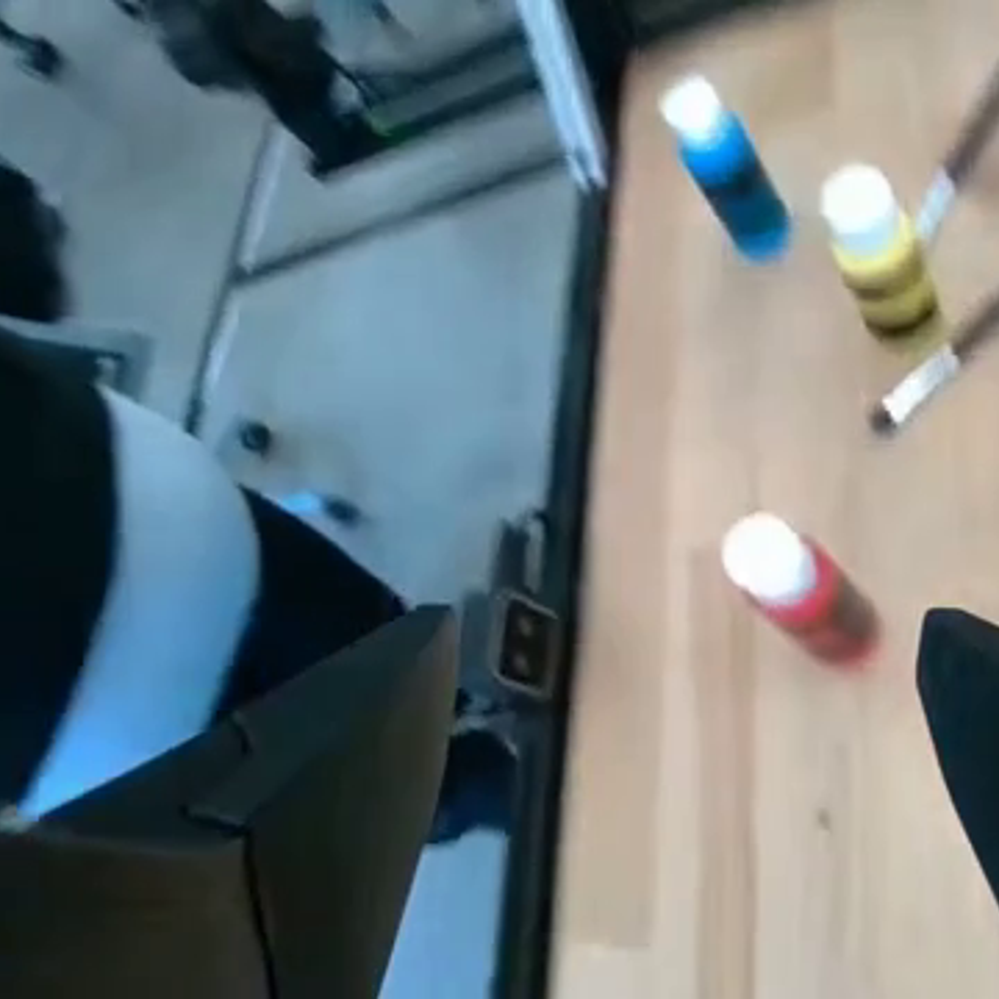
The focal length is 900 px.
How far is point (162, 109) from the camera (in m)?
3.131
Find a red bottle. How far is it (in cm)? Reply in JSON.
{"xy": [778, 567], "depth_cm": 31.1}
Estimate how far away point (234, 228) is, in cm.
255.0
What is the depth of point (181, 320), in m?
2.481
